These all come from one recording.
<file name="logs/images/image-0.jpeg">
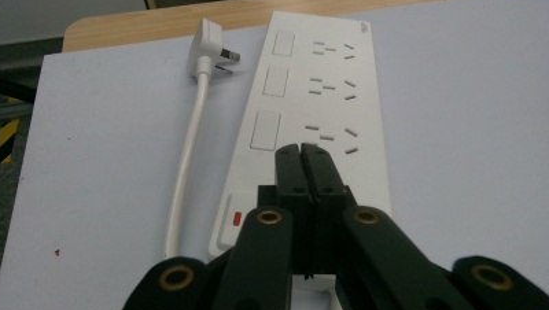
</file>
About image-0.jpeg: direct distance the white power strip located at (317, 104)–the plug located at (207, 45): 90 mm.
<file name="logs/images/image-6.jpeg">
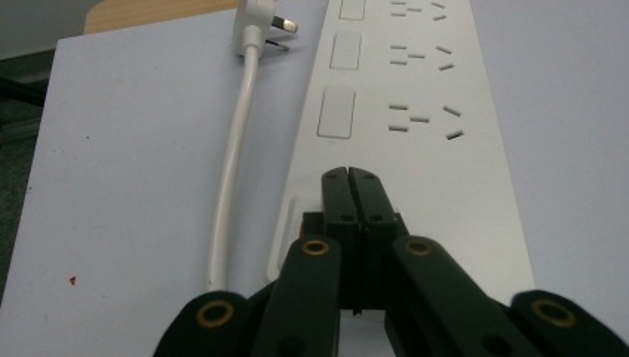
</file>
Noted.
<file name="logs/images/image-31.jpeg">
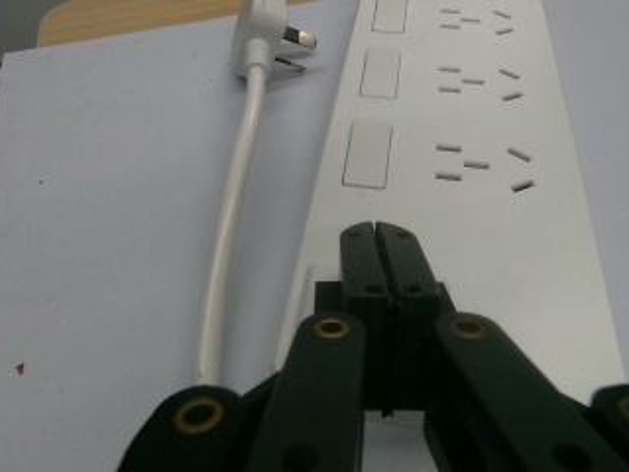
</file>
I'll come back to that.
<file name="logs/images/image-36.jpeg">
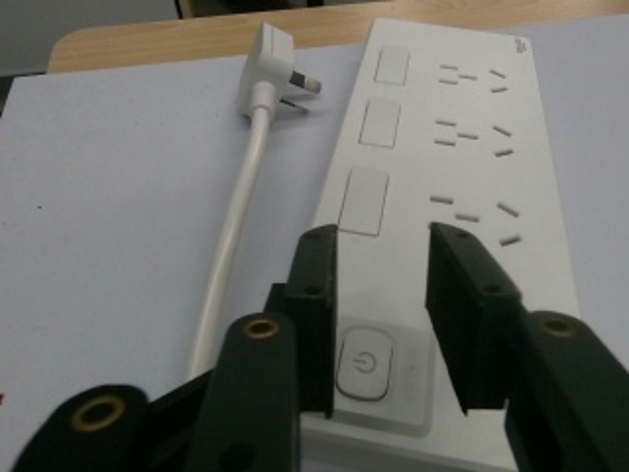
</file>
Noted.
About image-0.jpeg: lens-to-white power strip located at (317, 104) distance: 191 mm.
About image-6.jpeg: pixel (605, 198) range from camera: 144 mm.
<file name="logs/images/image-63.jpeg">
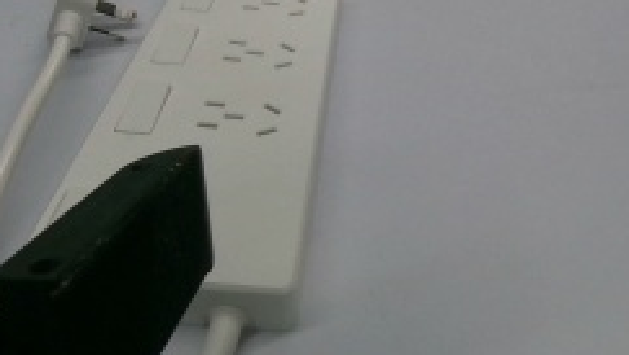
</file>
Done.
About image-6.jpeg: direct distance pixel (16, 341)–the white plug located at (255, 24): 177 mm.
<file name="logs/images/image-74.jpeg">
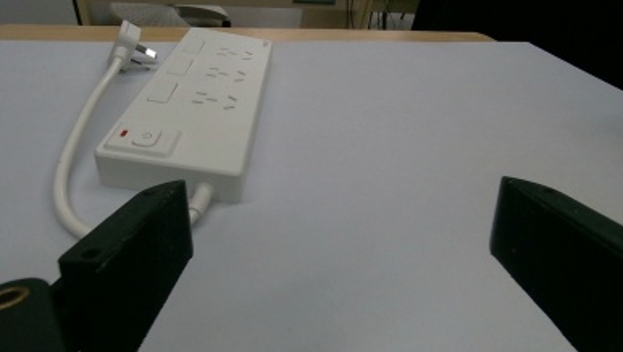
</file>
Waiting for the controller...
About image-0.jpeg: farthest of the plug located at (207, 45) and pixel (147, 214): The plug located at (207, 45).
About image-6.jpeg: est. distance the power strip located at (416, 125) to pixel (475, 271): 63 mm.
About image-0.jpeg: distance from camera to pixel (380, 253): 61 mm.
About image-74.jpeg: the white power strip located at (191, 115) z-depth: 242 mm.
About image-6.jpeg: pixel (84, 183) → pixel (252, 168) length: 81 mm.
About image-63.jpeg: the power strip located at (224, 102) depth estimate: 241 mm.
